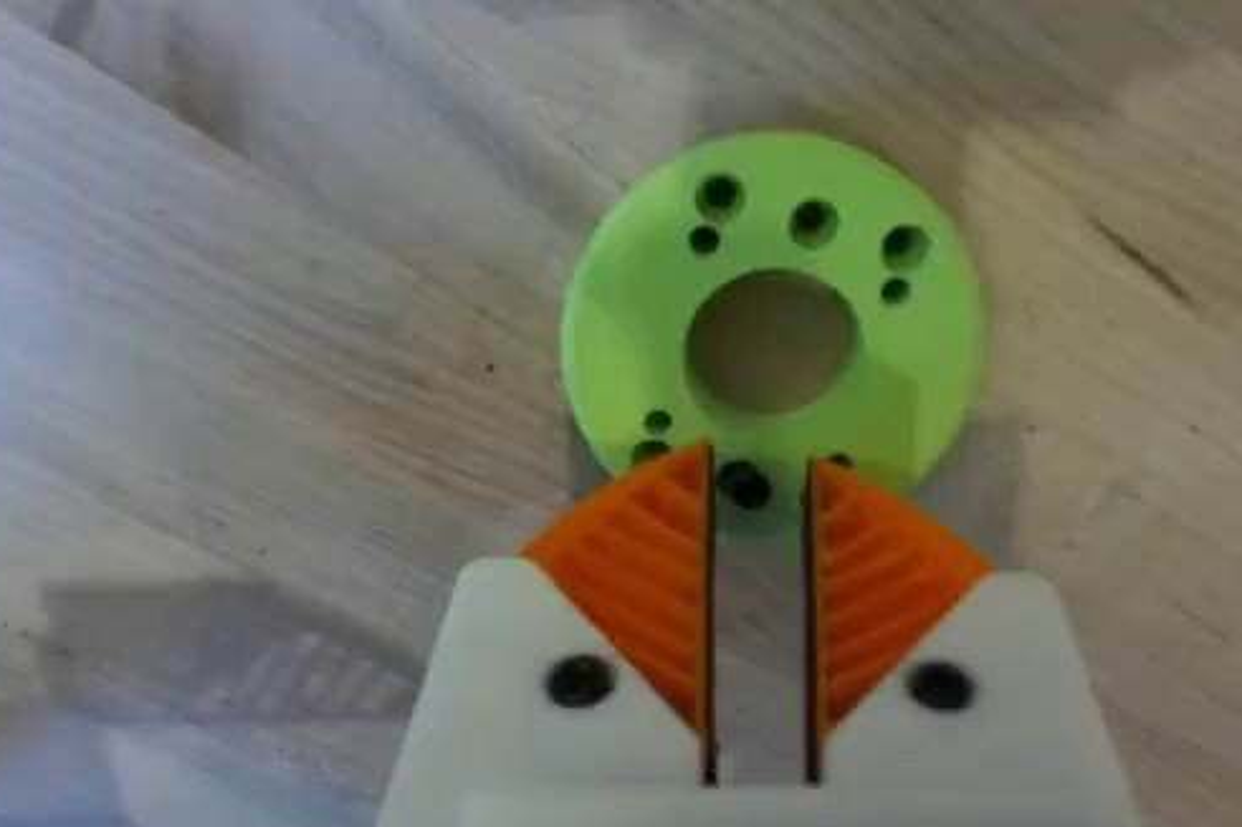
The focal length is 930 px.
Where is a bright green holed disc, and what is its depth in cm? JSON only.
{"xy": [772, 201], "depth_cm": 19.8}
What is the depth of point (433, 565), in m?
0.23
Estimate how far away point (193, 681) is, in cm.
23.9
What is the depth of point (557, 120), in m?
0.19
